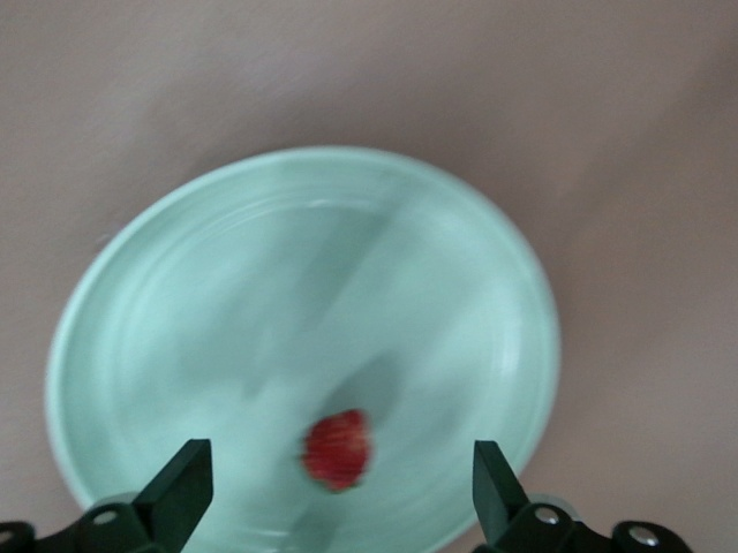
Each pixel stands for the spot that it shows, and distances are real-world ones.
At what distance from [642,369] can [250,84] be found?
0.237 m

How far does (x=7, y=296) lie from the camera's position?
165 mm

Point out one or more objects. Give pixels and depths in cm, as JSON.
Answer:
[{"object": "plate", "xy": [231, 288], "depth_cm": 17.7}]

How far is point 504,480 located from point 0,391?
0.621 feet

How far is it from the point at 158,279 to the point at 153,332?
0.022 m

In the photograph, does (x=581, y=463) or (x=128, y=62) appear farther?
(x=581, y=463)

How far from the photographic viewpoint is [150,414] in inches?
7.01

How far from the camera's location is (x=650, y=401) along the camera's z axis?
246 millimetres

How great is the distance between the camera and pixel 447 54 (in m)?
0.173

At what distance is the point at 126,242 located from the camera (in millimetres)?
151

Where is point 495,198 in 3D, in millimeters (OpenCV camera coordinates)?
(53, -36, 194)

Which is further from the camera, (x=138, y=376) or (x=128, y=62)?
(x=138, y=376)

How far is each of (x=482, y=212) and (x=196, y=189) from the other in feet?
0.339

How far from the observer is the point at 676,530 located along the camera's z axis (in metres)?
0.282

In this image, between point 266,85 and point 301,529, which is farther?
point 301,529

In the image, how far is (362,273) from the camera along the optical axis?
7.33 inches

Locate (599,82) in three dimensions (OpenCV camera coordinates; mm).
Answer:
(96, -85, 189)

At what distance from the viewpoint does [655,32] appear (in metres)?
0.188
